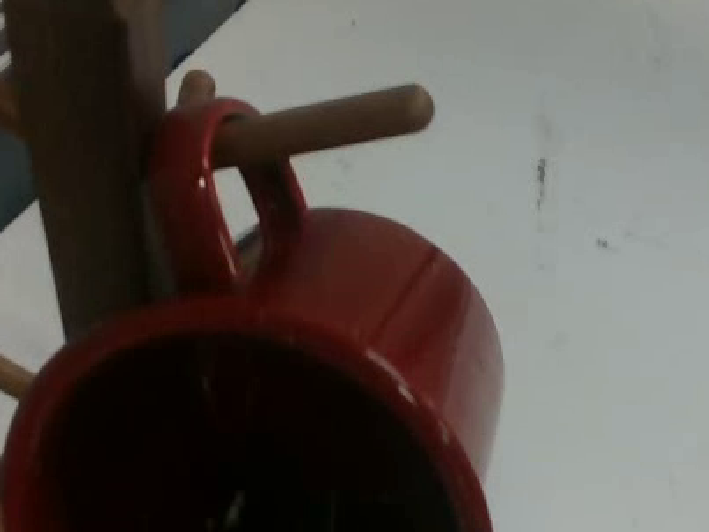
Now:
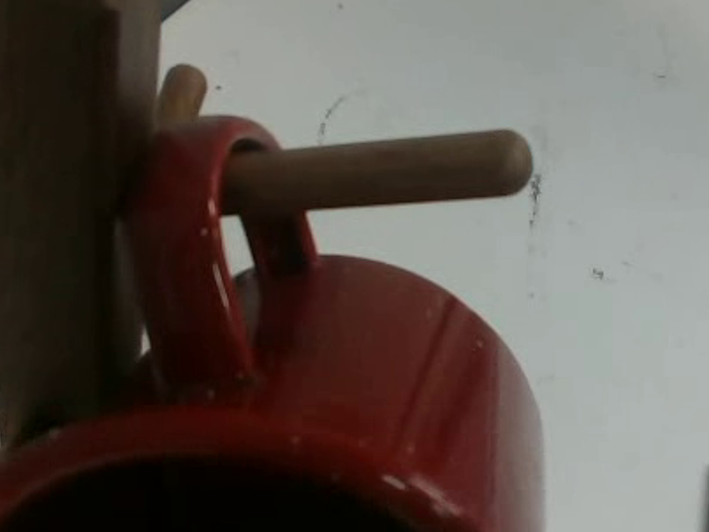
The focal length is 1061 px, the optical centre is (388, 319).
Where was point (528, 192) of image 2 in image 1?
[533, 175]
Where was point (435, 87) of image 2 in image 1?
[443, 87]
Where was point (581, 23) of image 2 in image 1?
[577, 18]
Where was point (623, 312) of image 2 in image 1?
[628, 277]
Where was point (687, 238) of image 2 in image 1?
[685, 206]
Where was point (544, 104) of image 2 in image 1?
[545, 95]
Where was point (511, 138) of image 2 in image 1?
[416, 87]
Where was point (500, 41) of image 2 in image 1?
[501, 41]
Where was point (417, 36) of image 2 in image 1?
[424, 42]
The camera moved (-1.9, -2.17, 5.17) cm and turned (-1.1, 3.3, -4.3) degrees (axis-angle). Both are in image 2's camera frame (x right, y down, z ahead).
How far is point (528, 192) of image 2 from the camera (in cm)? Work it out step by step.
Match in image 1: (533, 175)
Lens distortion: small
Corrected for the turn = (533, 175) rotated by (1.1, -3.3, 4.3) degrees = (483, 164)
Parallax in x = 483 − 528 = -45 px
Pixels from centre = 483 − 388 = 95 px
Depth = (focal length × move right − pixels from centre × move ahead) / parallax = (1061 × (-1.9) − 95 × 5.17) / (-45) = (-2015.9 − 491.15) / (-45) = -2507.05 / (-45) = 55.7 cm
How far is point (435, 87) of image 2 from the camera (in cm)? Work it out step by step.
Match in image 1: (443, 87)
Lens distortion: small
Corrected for the turn = (443, 87) rotated by (1.1, -3.3, 4.3) degrees = (400, 69)
Parallax in x = 400 − 435 = -35 px
Pixels from centre = 400 − 388 = 12 px
Depth = (focal length × move right − pixels from centre × move ahead) / parallax = (1061 × (-1.9) − 12 × 5.17) / (-35) = (-2015.9 − 62.04) / (-35) = -2077.94 / (-35) = 59.4 cm
